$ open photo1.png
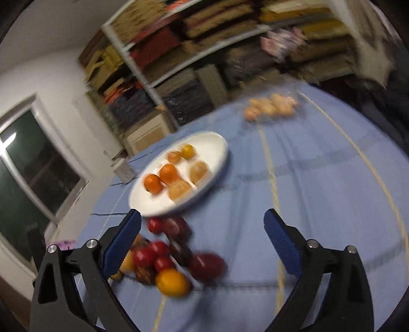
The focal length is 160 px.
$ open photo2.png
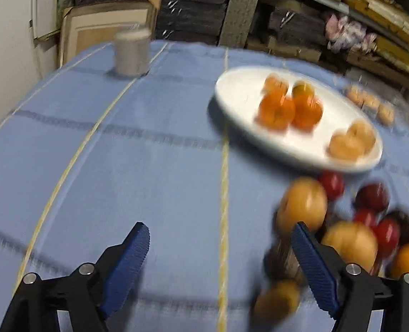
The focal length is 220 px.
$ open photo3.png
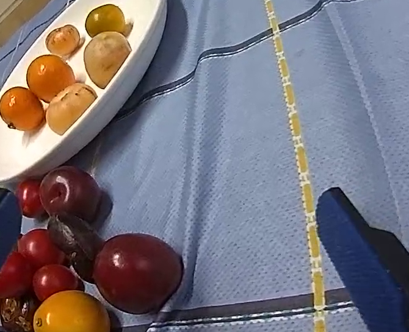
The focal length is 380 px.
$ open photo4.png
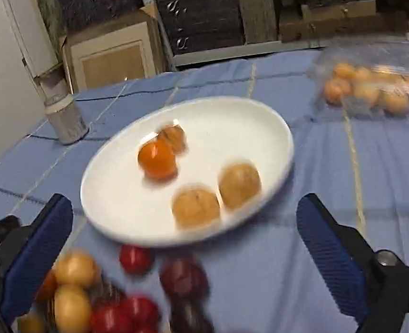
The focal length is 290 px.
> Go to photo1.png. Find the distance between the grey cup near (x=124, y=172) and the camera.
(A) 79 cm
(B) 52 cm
(B)
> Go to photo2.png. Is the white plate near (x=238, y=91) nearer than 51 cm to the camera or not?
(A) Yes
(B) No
(A)
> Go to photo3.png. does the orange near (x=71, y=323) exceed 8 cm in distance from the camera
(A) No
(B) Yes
(B)
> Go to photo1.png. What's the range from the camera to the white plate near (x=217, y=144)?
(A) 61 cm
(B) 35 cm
(B)
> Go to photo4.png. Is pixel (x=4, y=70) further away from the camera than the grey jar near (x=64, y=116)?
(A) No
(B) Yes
(B)
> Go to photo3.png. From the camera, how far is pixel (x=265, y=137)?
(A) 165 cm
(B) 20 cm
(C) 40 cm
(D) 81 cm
(B)
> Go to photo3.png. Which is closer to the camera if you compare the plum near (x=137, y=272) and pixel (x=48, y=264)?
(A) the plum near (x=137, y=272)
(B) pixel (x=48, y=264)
(A)
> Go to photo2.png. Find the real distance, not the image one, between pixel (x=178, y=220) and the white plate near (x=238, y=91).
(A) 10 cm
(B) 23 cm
(B)
